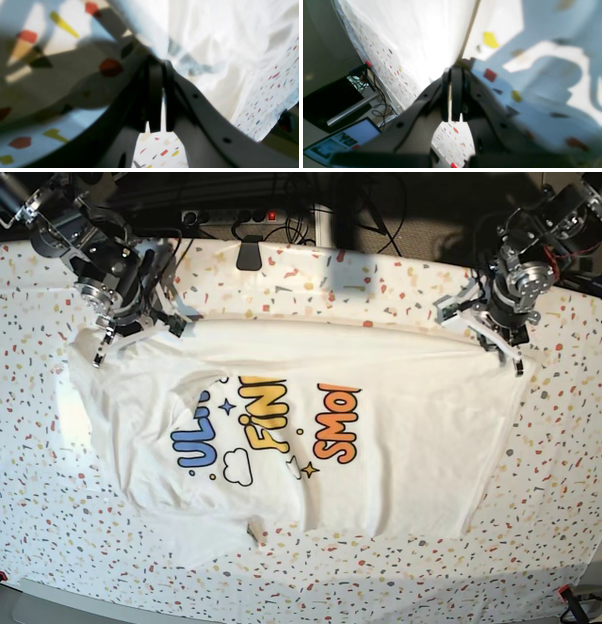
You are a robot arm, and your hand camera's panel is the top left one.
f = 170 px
The spot at <100, 124> or the spot at <18, 96>, farther from camera? Reply in plain English.
Answer:
The spot at <18, 96> is the more distant one.
What is the distance between the camera and the spot at <40, 10>? Reply in plain English.
Answer:
It's roughly 3.0 in from the lens.
How far does the spot at <63, 9> lie from the point of view of this shot? Reply in plain English.
Answer:
Approximately 3.1 in.
Less than 6 in from the camera: is that where the spot at <51, 93> is? Answer yes or no.
Answer:
Yes
I'd like the distance from the camera to the spot at <54, 88>. Reply in plain English.
Answer:
The camera is 3.8 in from the spot at <54, 88>.
Depth estimate for the spot at <206, 136>, please. Reply in plain English.
Answer:
2.4 in.
How far is the spot at <54, 88> from the spot at <100, 124>? Reply in plain English.
Answer:
Approximately 1.7 in.
